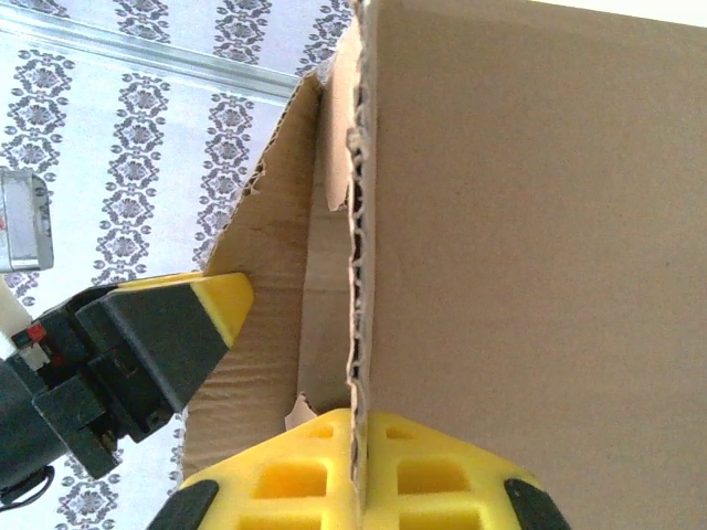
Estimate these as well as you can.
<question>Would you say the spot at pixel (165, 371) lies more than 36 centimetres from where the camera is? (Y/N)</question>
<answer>N</answer>
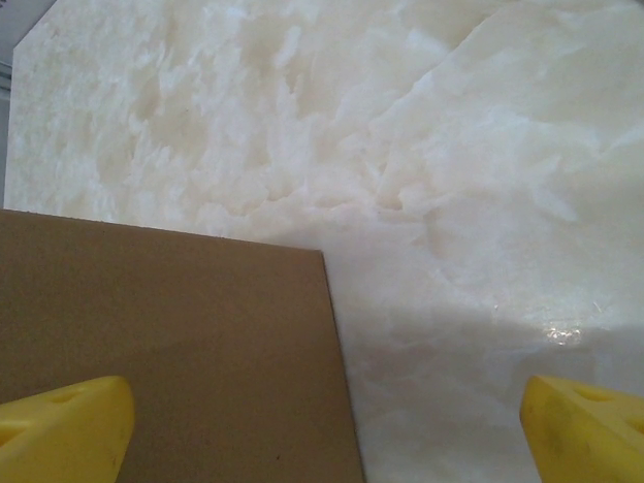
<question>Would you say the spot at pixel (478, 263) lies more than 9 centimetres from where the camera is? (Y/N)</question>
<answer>Y</answer>
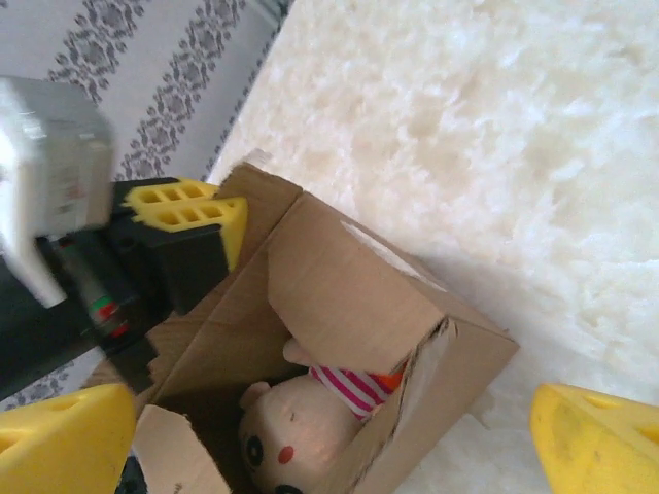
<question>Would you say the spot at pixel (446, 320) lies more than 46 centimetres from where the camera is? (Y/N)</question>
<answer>N</answer>
